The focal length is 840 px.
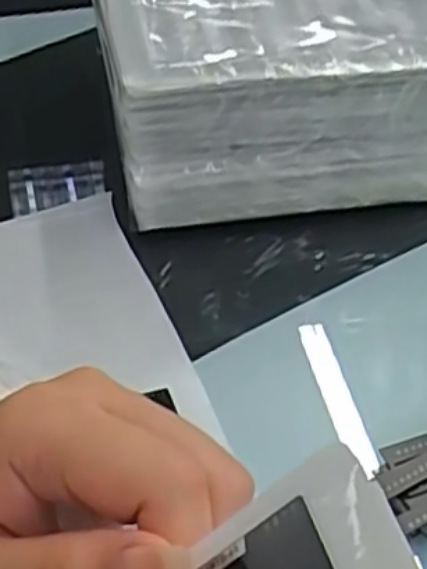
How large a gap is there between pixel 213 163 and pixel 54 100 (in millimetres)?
268

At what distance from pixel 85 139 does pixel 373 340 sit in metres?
0.34

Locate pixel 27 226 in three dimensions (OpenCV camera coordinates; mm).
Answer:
(-100, -30, 458)

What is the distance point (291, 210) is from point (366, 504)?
340mm

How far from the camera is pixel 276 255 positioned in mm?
494

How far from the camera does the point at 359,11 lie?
47.0 cm

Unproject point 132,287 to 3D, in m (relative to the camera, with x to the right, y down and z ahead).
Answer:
(-0.046, 0.002, 0.488)

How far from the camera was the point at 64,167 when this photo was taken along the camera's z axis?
2.598ft

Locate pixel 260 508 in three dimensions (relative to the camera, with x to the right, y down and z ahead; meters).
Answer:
(0.009, 0.045, 0.164)

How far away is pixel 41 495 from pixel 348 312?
0.37 m

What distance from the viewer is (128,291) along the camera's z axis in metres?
0.49

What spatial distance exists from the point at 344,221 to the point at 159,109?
135 mm

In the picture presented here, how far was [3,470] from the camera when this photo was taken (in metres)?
0.19

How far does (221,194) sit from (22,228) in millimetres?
108

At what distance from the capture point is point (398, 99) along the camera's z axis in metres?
0.44

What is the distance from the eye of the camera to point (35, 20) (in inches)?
25.27

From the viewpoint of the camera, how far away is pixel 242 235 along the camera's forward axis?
483mm

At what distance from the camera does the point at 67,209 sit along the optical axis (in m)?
0.46
